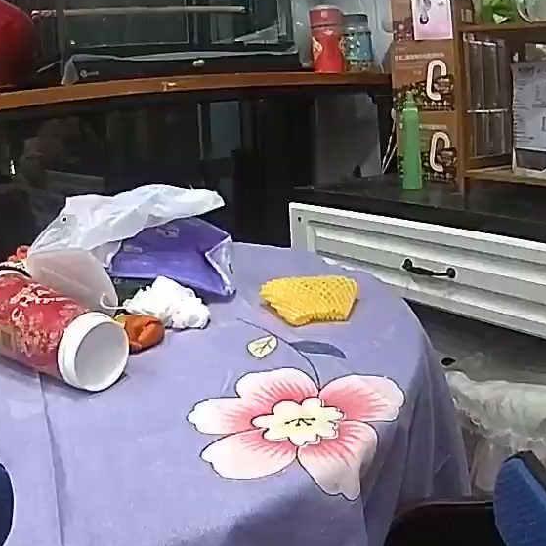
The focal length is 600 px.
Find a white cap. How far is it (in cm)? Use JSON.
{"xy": [95, 355], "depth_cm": 47.5}
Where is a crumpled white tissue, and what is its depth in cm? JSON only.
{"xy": [179, 303], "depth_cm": 61.4}
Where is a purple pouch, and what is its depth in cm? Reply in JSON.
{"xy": [174, 254], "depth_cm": 67.7}
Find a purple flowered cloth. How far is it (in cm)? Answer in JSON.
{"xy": [76, 459], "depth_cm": 38.4}
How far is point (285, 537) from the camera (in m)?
0.34
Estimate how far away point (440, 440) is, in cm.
60.3
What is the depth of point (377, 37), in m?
1.45
